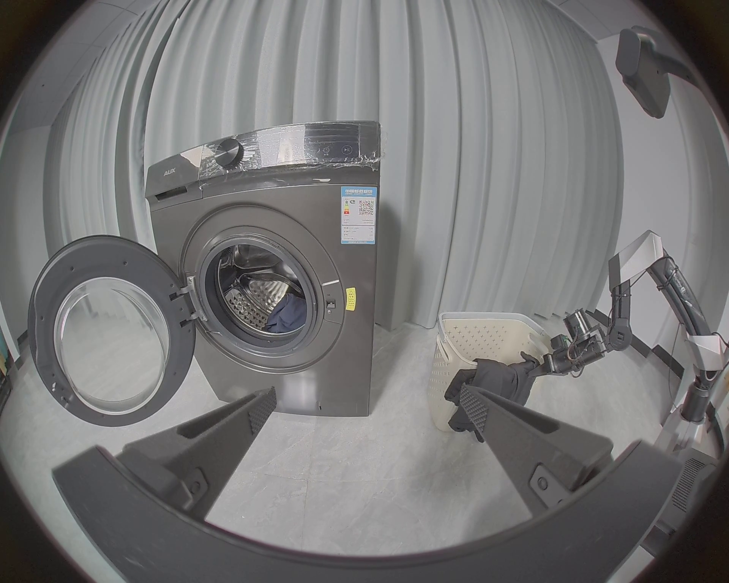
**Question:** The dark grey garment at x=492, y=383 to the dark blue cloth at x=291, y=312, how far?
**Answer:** They're about 62.1 centimeters apart.

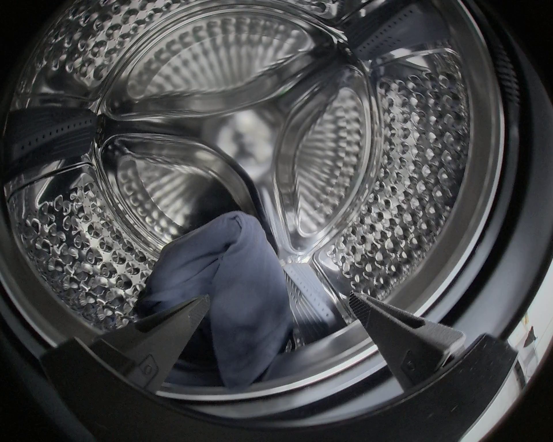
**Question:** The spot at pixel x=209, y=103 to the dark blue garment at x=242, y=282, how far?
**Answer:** They're about 21.9 centimeters apart.

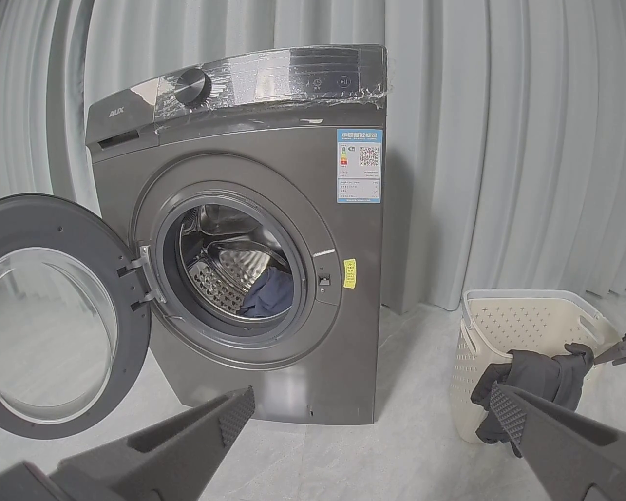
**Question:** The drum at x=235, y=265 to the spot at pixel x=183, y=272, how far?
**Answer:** They're about 25.1 centimeters apart.

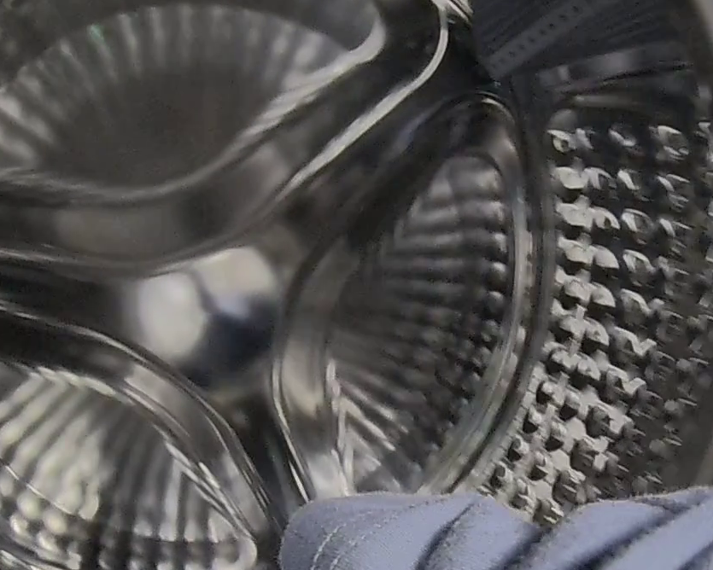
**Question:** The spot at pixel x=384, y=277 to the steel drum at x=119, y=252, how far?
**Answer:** They're about 16.4 centimeters apart.

